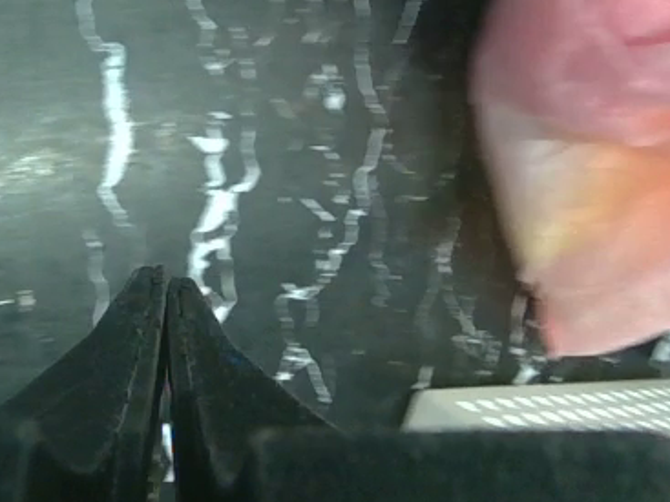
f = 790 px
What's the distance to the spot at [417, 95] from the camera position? 0.339m.
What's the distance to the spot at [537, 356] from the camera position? 0.467m.
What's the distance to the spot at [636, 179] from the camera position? 0.326m.
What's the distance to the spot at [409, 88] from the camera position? 0.335m.
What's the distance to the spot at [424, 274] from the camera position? 0.382m.
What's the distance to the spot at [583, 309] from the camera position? 0.356m.
